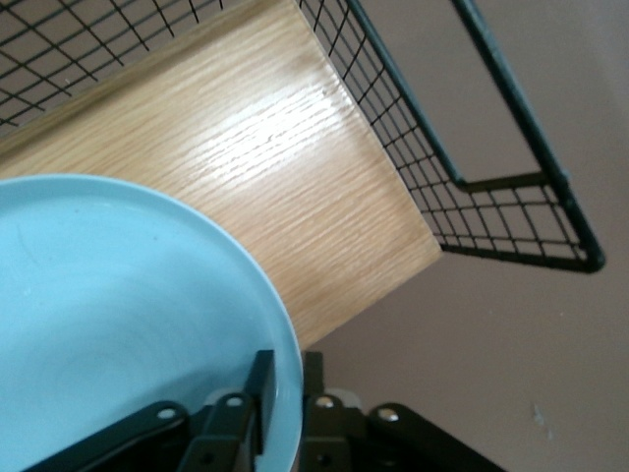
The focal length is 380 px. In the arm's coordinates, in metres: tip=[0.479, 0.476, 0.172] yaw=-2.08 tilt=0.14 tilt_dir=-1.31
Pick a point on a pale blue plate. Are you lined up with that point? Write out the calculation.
Pale blue plate: at (119, 325)
Spot straight below the gripper: (291, 376)
Offset right in the image ≈ -0.074 m
Offset up in the image ≈ 0.023 m
Image right, in the arm's axes = (cos(yaw), sin(yaw)) = (cos(-2.08), sin(-2.08)) = (-0.487, -0.873)
Image up, in the arm's axes = (-sin(yaw), cos(yaw)) = (0.873, -0.487)
Move = offset right * image right + offset up * image up = -0.074 * (-0.487, -0.873) + 0.023 * (0.873, -0.487) = (0.056, 0.053) m
New position = tip + move = (0.479, 0.476) + (0.056, 0.053) = (0.535, 0.529) m
Length of the move = sqrt(0.056^2 + 0.053^2) = 0.077 m
Lined up (within 0.02 m)? 0.077 >= 0.02, so no
